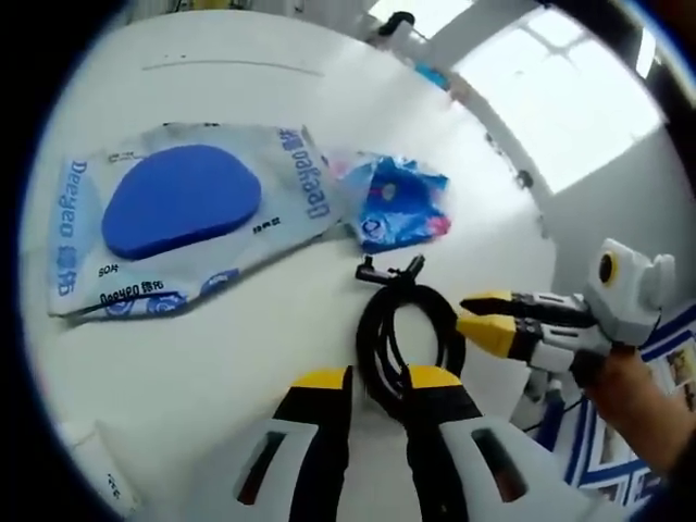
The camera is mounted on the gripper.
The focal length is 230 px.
camera distance: the spot at pixel (x=286, y=169) less than the spot at pixel (x=405, y=111)?
1. Yes
2. No
Answer: 1
camera distance: the spot at pixel (x=238, y=200) less than the spot at pixel (x=524, y=171)?
1. No
2. Yes
Answer: 2
camera distance: the spot at pixel (x=361, y=70) less than the spot at pixel (x=417, y=87)?
1. Yes
2. No
Answer: 1
distance from camera to the spot at pixel (x=397, y=465)?
1. 3.9 cm
2. 6.8 cm
3. 12.0 cm
4. 21.1 cm
Answer: 3
Next, the distance between the spot at pixel (x=361, y=70) and the spot at pixel (x=286, y=169).
1. 29.1 cm
2. 67.7 cm
3. 44.3 cm
Answer: 3
The spot at pixel (x=524, y=171) is how far from the spot at pixel (x=405, y=111)?
1. 116.4 cm
2. 78.8 cm
Answer: 1
